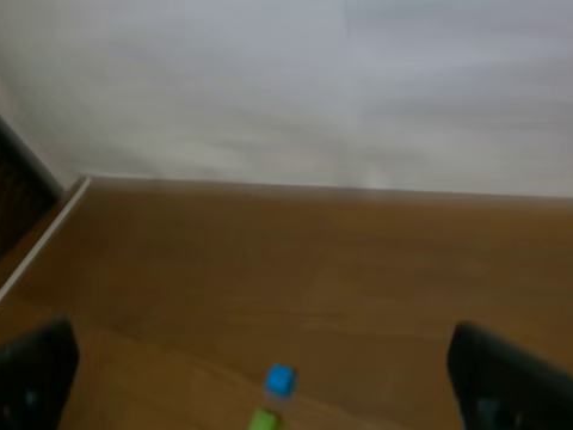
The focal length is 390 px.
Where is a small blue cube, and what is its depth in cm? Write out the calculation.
Location: (281, 378)
Edges: (274, 394), (288, 367)
Size in the image = √((288 − 274)² + (394 − 367)²) = 30 px
True size ≈ 3.6 cm
Depth = focal length × true size ÷ size in the image = 390 × 3.6 ÷ 30 = 46.8 cm
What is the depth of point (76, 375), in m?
0.597
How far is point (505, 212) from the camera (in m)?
0.560
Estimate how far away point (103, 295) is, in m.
0.696
